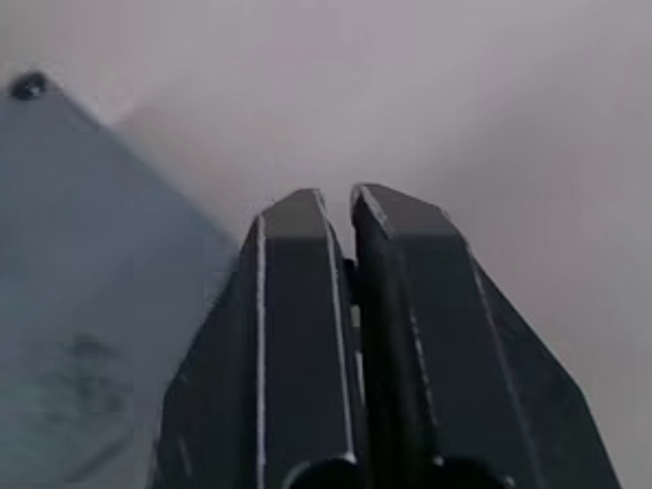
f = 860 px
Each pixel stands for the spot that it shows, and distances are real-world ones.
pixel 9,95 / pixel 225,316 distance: 4 in.
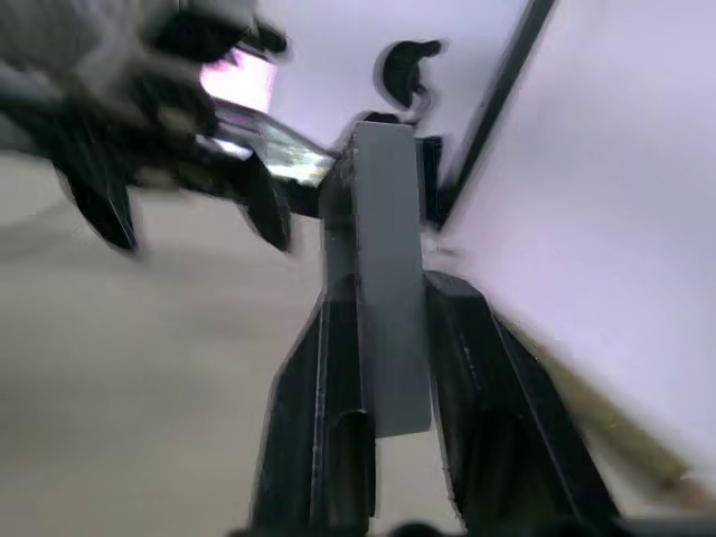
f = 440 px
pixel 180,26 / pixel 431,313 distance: 7 in.
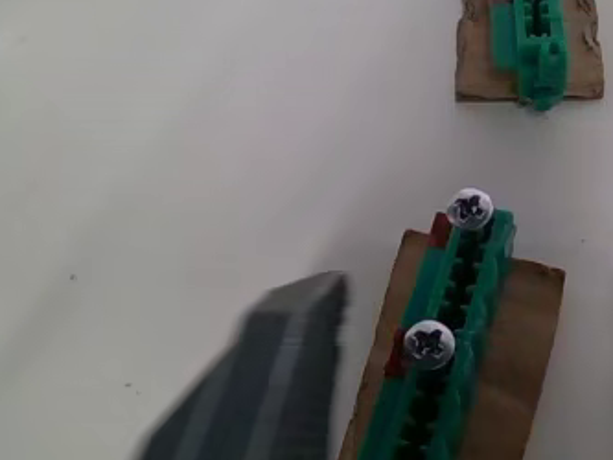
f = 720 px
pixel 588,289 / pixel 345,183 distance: 2 in.
